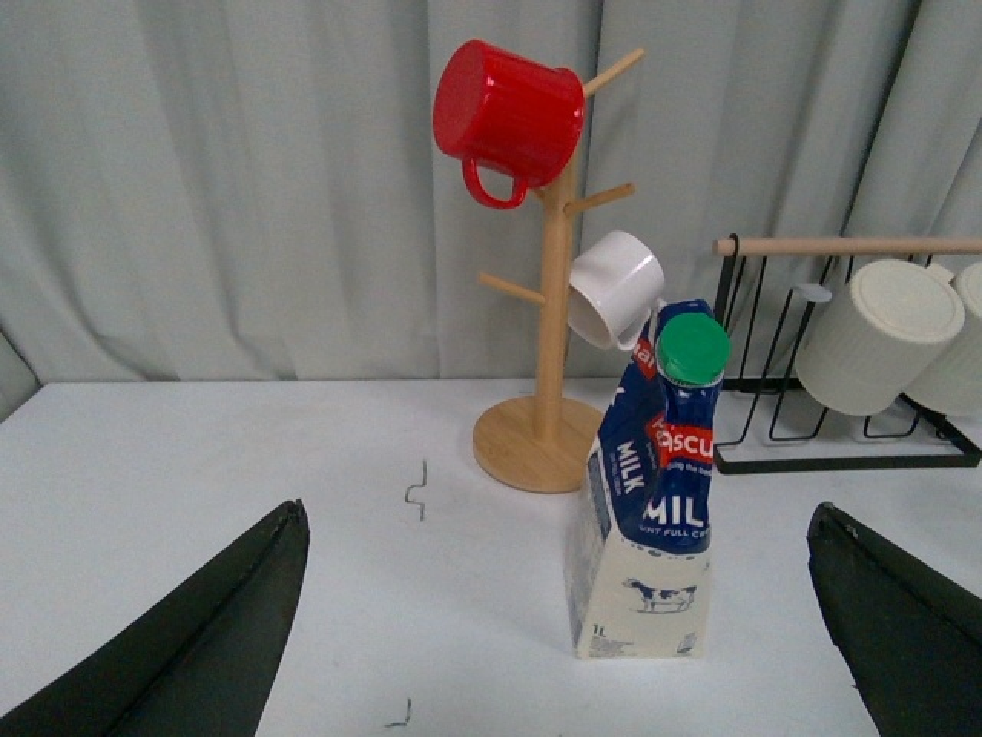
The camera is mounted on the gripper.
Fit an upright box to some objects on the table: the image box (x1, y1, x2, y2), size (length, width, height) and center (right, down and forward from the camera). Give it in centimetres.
1. milk carton: [565, 301, 729, 657], [9.9, 5.2, 20.8], [6.9, 7.0, 31.7] cm

